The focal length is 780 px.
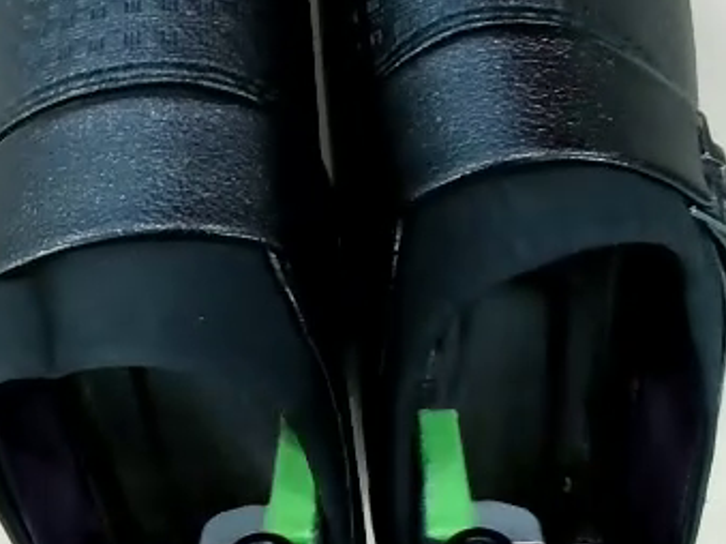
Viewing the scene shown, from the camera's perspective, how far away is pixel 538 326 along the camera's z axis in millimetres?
136

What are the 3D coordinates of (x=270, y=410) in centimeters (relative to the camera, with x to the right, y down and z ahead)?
(-1.3, 2.0, 11.1)

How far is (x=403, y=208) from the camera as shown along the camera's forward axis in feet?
0.390

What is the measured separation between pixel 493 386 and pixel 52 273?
79 millimetres

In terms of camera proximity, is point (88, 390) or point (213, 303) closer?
point (213, 303)

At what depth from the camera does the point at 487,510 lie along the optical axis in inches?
4.33

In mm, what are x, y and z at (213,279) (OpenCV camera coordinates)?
(-21, 1, 107)

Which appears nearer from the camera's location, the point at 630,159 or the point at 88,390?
the point at 630,159

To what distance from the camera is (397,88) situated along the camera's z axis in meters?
0.124

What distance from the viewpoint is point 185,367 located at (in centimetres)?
10.3

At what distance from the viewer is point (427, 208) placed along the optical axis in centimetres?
11.6

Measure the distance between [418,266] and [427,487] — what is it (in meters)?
0.034

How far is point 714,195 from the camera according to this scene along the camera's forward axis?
119mm

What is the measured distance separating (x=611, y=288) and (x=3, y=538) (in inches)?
7.93

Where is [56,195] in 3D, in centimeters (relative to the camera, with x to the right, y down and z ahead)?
(-4.5, -1.1, 10.9)

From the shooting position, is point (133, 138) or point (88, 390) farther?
point (88, 390)

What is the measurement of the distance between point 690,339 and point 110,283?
0.091m

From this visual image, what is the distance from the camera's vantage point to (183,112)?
0.375 ft

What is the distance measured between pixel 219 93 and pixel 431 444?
64mm

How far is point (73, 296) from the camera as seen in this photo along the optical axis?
104 mm
